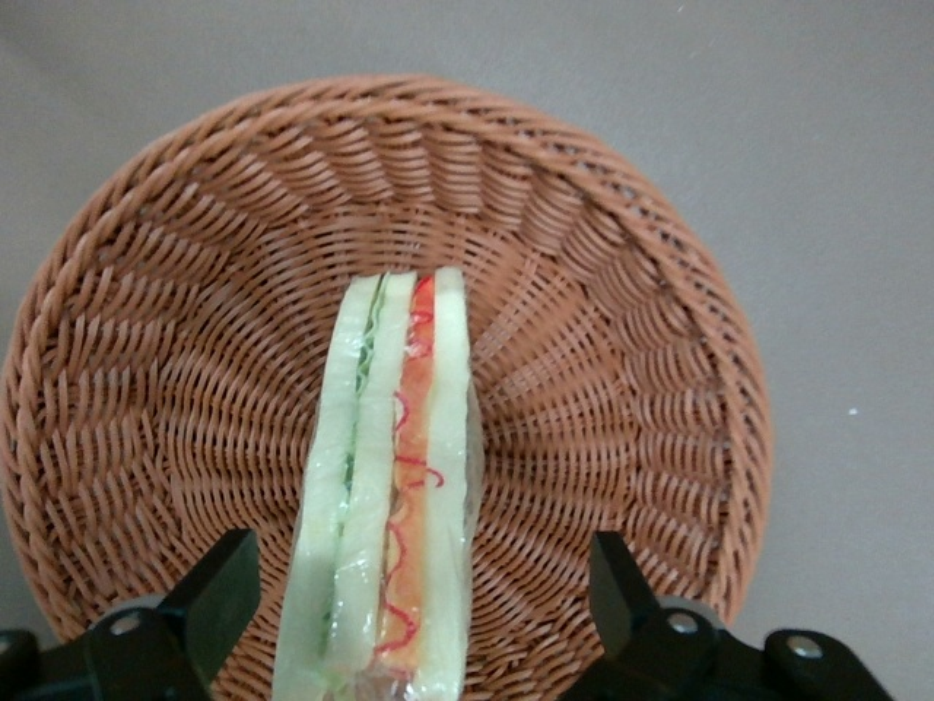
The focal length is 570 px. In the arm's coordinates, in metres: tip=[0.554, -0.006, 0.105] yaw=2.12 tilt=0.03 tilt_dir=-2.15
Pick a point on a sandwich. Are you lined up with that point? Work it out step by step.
Sandwich: pixel (390, 482)
Spot straight below the gripper: (429, 539)
Gap right in the image: about -0.012 m
Gap up in the image: about 0.015 m
Image right, in the arm's axes = (cos(yaw), sin(yaw)) = (cos(2.12), sin(2.12)) = (-0.522, 0.853)
Image up, in the arm's axes = (-sin(yaw), cos(yaw)) = (-0.853, -0.522)
Move = gap right * image right + gap up * image up = -0.012 * (-0.522, 0.853) + 0.015 * (-0.853, -0.522) = (-0.007, -0.018) m
New position = tip + move = (0.554, -0.006) + (-0.007, -0.018) = (0.547, -0.024) m
Length of the move = sqrt((-0.007)^2 + (-0.018)^2) = 0.019 m
Lined up (within 0.02 m)? 0.019 < 0.02, so yes
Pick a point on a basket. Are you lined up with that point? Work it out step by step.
Basket: pixel (613, 338)
Spot straight below the gripper: (429, 539)
Gap right in the image: about 0.073 m
Gap up in the image: about 0.049 m
Image right, in the arm's axes = (cos(yaw), sin(yaw)) = (cos(2.12), sin(2.12)) = (-0.522, 0.853)
Image up, in the arm's axes = (-sin(yaw), cos(yaw)) = (-0.853, -0.522)
Move = gap right * image right + gap up * image up = 0.073 * (-0.522, 0.853) + 0.049 * (-0.853, -0.522) = (-0.080, 0.037) m
New position = tip + move = (0.554, -0.006) + (-0.080, 0.037) = (0.474, 0.031) m
Length of the move = sqrt((-0.080)^2 + 0.037^2) = 0.088 m
Lined up (within 0.02 m)? 0.088 >= 0.02, so no
